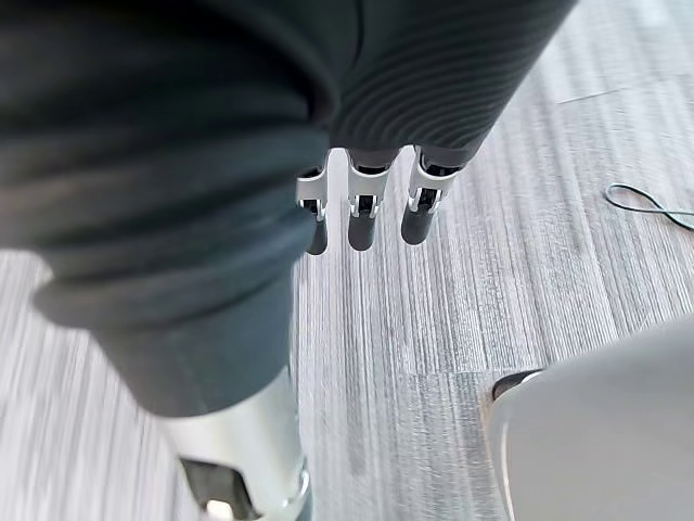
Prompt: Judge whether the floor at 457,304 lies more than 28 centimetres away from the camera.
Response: Yes.

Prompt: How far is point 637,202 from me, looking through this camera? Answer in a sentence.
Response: Point 637,202 sits about 48.8 centimetres away.

